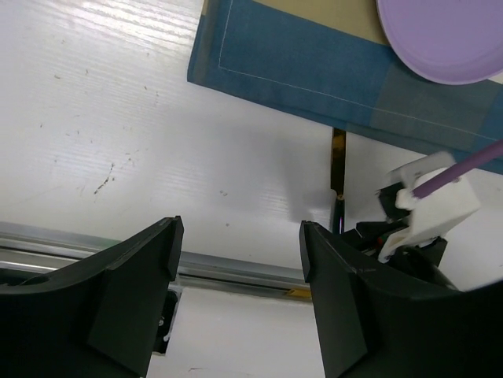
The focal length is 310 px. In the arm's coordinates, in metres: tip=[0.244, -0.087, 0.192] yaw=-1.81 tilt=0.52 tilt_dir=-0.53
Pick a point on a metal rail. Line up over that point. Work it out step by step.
Metal rail: at (236, 272)
Where the gripper would land: (217, 141)
Error right in the image ≈ 0.018 m
Error up in the image ≈ -0.166 m
Image right, in the arm's axes = (cos(yaw), sin(yaw)) = (cos(-1.81), sin(-1.81)) = (-0.237, -0.972)
Image up, in the arm's axes = (-sin(yaw), cos(yaw)) = (0.972, -0.237)
Move = error right · image right + error up · image up = 0.018 · (-0.237, -0.972) + (-0.166) · (0.972, -0.237) = (-0.166, 0.022) m
Goal = tip + move = (0.244, -0.087) + (-0.166, 0.022) = (0.078, -0.065) m
Distance to move = √((-0.166)² + 0.022²) = 0.167 m
Lined up before moving (within 0.02 m)? 0.167 ≥ 0.02, so no
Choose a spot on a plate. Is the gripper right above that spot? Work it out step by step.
Plate: at (448, 39)
Where the gripper would land: (217, 141)
Error right in the image ≈ 0.234 m
Error up in the image ≈ 0.100 m
Image right, in the arm's axes = (cos(yaw), sin(yaw)) = (cos(-1.81), sin(-1.81)) = (-0.237, -0.972)
Image up, in the arm's axes = (-sin(yaw), cos(yaw)) = (0.972, -0.237)
Move = error right · image right + error up · image up = 0.234 · (-0.237, -0.972) + 0.100 · (0.972, -0.237) = (0.042, -0.251) m
Goal = tip + move = (0.244, -0.087) + (0.042, -0.251) = (0.286, -0.338) m
Distance to move = √(0.042² + (-0.251)²) = 0.254 m
Lined up (within 0.02 m)? 0.254 ≥ 0.02, so no
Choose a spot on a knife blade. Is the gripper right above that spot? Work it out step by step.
Knife blade: at (338, 157)
Where the gripper would land: (217, 141)
Error right in the image ≈ 0.134 m
Error up in the image ≈ -0.020 m
Image right, in the arm's axes = (cos(yaw), sin(yaw)) = (cos(-1.81), sin(-1.81)) = (-0.237, -0.972)
Image up, in the arm's axes = (-sin(yaw), cos(yaw)) = (0.972, -0.237)
Move = error right · image right + error up · image up = 0.134 · (-0.237, -0.972) + (-0.020) · (0.972, -0.237) = (-0.051, -0.126) m
Goal = tip + move = (0.244, -0.087) + (-0.051, -0.126) = (0.193, -0.213) m
Distance to move = √((-0.051)² + (-0.126)²) = 0.136 m
Lined up (within 0.02 m)? 0.136 ≥ 0.02, so no
